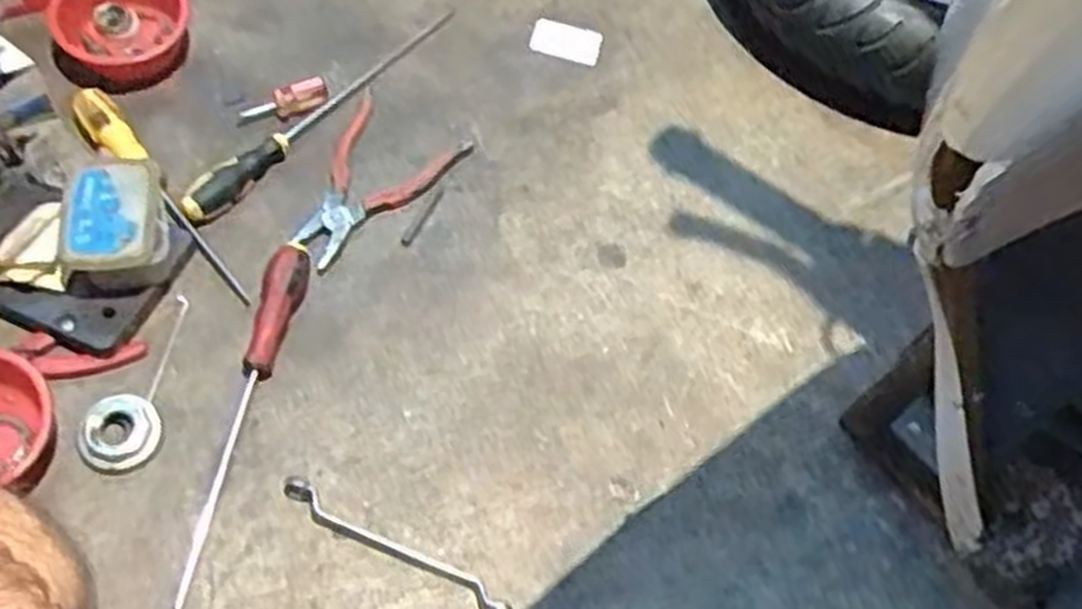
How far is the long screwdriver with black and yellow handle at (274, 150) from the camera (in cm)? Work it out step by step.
Edge pixels: (183, 196), (452, 15)
Physical size across the view ≈ 29.5 cm
Size in the image = √((452 − 183)² + (196 − 15)²) = 324 px
Focal length ≈ 1020 px
Distance = focal length × physical size ÷ size in the image = 1020 × 29.5 ÷ 324 = 92.9 cm
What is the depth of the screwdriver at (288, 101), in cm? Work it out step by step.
Edge pixels: (238, 118), (328, 88)
Physical size across the view ≈ 8.6 cm
Size in the image = √((328 − 238)² + (118 − 88)²) = 95 px
Distance = focal length × physical size ÷ size in the image = 1020 × 8.6 ÷ 95 = 92.3 cm
